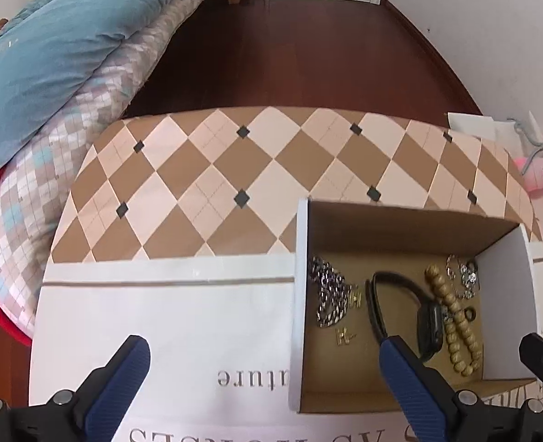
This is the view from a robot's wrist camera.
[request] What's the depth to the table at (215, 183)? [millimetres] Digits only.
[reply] 261
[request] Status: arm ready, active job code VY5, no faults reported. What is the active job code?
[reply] VY5
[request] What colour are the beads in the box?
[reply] The beads are a light tan colour.
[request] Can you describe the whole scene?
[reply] An open box holding a few pieces of jewellery and a black wristband sits on a surface with a diamond pattern and a white area with printed lettering. Bedding with a blue pillow or cover is at the upper left, and a dark reddish-brown floor is visible beyond. Parts of a gripper show along the bottom and right edges.
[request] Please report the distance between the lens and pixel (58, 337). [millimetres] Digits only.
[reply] 193
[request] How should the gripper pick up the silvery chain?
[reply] Pinch a bunch of its links gently and lift slowly so that it doesn't snag on anything nearby.
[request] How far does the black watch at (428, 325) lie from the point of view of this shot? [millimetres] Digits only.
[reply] 167
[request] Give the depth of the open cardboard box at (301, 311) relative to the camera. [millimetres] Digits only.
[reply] 135
